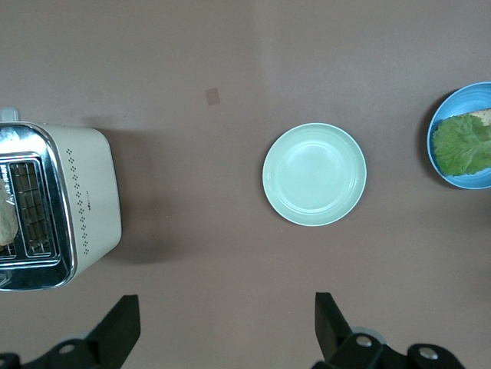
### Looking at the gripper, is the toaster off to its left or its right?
left

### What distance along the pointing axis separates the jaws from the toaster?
26.1 cm

